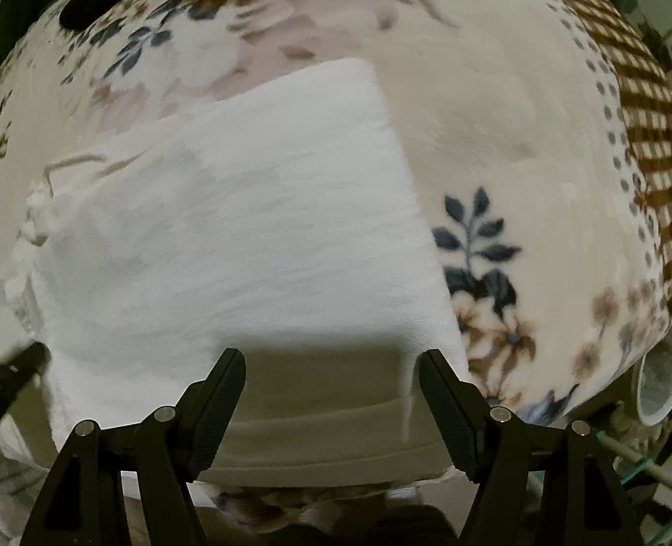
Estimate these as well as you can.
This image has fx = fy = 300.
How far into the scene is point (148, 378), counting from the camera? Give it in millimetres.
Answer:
153
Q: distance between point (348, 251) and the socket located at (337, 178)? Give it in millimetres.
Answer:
Can't see any socket
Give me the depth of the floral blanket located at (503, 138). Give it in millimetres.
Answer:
138
